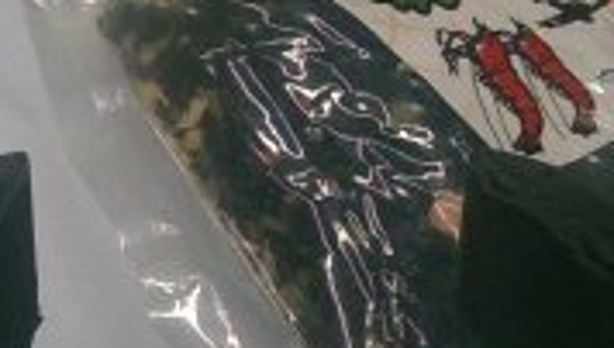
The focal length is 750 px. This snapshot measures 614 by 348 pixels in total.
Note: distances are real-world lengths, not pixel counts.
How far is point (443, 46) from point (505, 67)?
0.016m

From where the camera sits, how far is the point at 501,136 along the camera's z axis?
0.596 ft

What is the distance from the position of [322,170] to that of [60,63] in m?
0.106

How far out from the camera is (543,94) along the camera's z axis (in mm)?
191

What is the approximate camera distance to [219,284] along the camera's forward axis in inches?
7.14

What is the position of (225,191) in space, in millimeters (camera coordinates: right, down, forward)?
(-20, 4, 178)

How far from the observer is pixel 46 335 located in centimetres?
16.9

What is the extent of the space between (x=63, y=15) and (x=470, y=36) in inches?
5.35

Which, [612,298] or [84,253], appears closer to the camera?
[612,298]

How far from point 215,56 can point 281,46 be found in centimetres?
1.8

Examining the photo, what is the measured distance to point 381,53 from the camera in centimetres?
19.3

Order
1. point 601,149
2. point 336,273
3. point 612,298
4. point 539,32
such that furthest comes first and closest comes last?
point 539,32 → point 601,149 → point 336,273 → point 612,298

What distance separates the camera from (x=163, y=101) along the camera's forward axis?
0.643 ft

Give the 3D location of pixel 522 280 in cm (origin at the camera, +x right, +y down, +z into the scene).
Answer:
(2.3, 1.2, 8.9)

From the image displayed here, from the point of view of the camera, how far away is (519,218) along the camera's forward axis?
3.50 inches

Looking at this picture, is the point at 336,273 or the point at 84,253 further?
the point at 84,253

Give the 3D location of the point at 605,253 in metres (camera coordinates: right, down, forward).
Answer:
(0.028, 0.008, 0.078)

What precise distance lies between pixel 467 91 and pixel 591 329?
0.380ft

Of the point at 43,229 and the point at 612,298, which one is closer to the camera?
the point at 612,298

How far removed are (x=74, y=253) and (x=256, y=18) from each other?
0.080 m

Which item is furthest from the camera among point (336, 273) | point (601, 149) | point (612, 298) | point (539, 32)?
point (539, 32)

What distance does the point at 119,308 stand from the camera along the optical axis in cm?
17.5

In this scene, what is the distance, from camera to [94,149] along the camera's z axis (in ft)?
0.685
